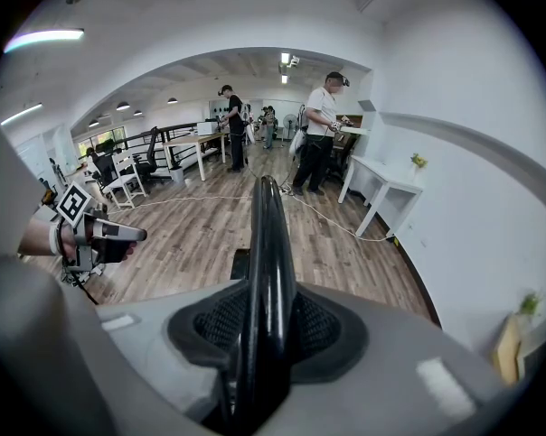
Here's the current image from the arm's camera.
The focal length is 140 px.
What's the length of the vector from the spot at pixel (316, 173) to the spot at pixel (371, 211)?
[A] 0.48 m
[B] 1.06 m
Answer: B
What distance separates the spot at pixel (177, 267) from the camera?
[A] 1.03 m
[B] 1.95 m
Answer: A
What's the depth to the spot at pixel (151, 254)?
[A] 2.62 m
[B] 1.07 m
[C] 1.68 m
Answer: B
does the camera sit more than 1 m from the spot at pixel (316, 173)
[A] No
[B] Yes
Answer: B
